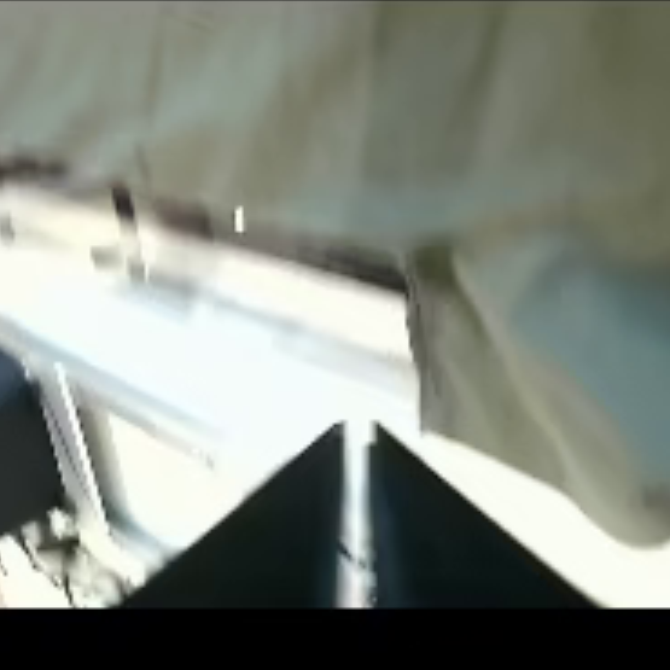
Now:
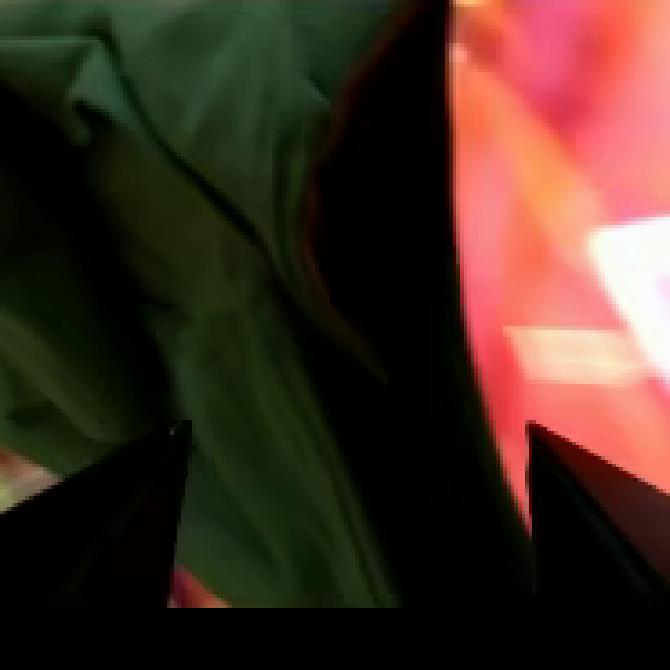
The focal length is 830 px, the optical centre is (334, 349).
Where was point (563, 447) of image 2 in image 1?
on the gripper
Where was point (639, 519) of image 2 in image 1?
on the gripper
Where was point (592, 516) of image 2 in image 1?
on the gripper
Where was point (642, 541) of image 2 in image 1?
on the gripper
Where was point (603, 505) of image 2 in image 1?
on the gripper
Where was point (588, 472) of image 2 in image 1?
on the gripper
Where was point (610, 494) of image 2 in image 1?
on the gripper
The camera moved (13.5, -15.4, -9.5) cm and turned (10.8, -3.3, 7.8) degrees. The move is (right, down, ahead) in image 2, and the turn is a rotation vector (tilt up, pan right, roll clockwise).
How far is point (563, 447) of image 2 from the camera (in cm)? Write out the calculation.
In image 1: it moves with the camera, so can't triangulate
Depth ≈ 15.2 cm
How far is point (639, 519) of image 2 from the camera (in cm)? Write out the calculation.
In image 1: it moves with the camera, so can't triangulate
Depth ≈ 12.2 cm
